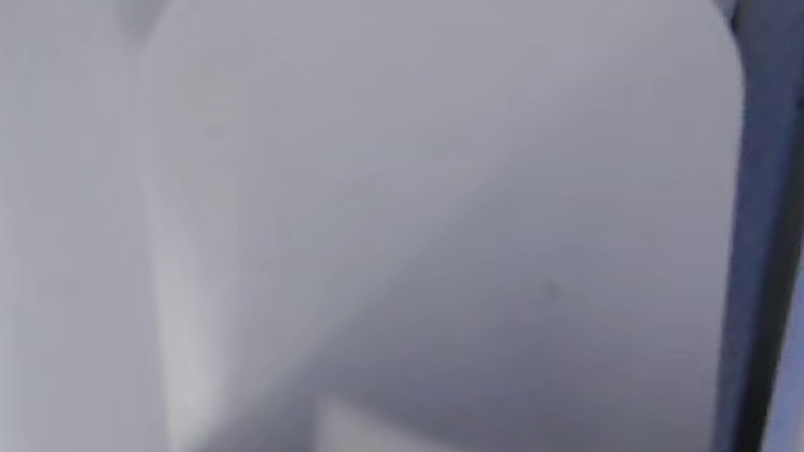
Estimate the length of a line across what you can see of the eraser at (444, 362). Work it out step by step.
True span ≈ 6.2 cm
Edge pixels: (163, 362), (717, 362)
Span in the image = 717 - 163 = 554 px
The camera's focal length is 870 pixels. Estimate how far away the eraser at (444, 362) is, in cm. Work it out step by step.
Depth = focal length · true span / span in the image = 870 · 6.2 / 554 = 9.7 cm
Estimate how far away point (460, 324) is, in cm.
9.8
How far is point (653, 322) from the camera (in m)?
0.097
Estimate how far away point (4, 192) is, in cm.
13.2
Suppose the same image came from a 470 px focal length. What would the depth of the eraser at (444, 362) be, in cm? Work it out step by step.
Depth = focal length · true span / span in the image = 470 · 6.2 / 554 = 5.3 cm
